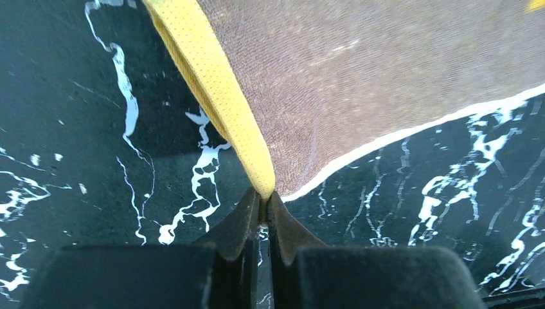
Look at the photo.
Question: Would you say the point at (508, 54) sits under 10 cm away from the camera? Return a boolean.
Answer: false

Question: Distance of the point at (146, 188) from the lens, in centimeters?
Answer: Looks like 17.7 cm.

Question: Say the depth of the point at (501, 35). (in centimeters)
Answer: Depth: 16.9 cm.

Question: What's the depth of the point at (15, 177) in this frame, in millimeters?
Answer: Looks like 156 mm.

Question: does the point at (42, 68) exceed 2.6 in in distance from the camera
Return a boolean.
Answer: true

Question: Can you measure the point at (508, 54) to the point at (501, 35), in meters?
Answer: About 0.018 m apart.

